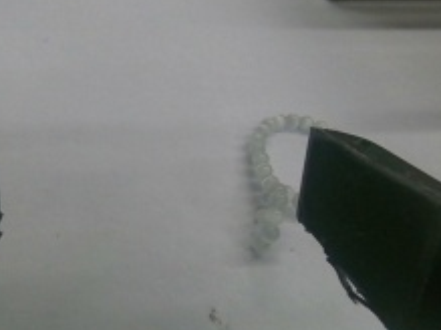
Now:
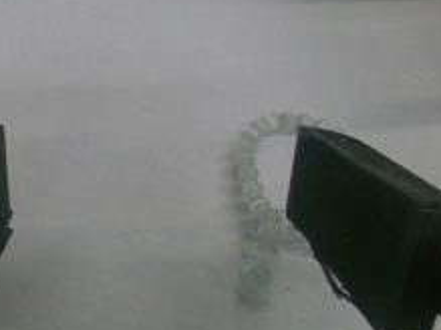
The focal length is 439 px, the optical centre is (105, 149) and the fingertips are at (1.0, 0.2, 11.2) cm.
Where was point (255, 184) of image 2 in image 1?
[266, 166]
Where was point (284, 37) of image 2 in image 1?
[291, 55]
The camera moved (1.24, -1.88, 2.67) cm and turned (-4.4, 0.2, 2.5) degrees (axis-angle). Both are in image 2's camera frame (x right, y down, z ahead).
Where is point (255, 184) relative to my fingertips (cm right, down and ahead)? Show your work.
Same point in image 1: (266, 166)
Lens distortion: small
Corrected for the turn = (266, 166) rotated by (4.4, -0.2, -2.5) degrees = (264, 125)
Disparity in y = 125 − 184 = -59 px
Pixels from centre = 125 − 149 = -24 px
Depth = (focal length × move down − pixels from centre × move ahead) ÷ disparity = (439 × (-1.88) − (-24) × 2.67) ÷ (-59) = (-825.32 − (-64.08)) ÷ (-59) = -761.24 ÷ (-59) = 12.9 cm
Right of the camera = (x − centre x) × depth ÷ focal length = (255 − 105) × 12.9 ÷ 439 = 4.4 cm
Down from the camera = (y − centre y) × depth ÷ focal length = (184 − 149) × 12.9 ÷ 439 = 1.0 cm
Offset = (right, down, depth) − fingertips = (4.4, 1.0, 12.9) − (1.0, 0.2, 11.2) = (3.4, 0.8, 1.7) cm
Would closing now pinch that exact spot? maybe
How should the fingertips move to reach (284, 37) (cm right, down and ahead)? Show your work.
Same point in image 1: (291, 55)
Lens distortion: small
Corrected for the turn = (291, 55) rotated by (4.4, -0.2, -2.5) degrees = (288, 11)
Disparity in y = 11 − 37 = -26 px
Pixels from centre = 11 − 149 = -138 px
Depth = (focal length × move down − pixels from centre × move ahead) ÷ disparity = (439 × (-1.88) − (-138) × 2.67) ÷ (-26) = (-825.32 − (-368.46)) ÷ (-26) = -456.86 ÷ (-26) = 17.6 cm
Right of the camera = (x − centre x) × depth ÷ focal length = (284 − 105) × 17.6 ÷ 439 = 7.2 cm
Down from the camera = (y − centre y) × depth ÷ focal length = (37 − 149) × 17.6 ÷ 439 = -4.5 cm
Offset = (right, down, depth) − fingertips = (7.2, -4.5, 17.6) − (1.0, 0.2, 11.2) = (6.2, -4.7, 6.4) cm
Would closing now pinch that exact spot? no
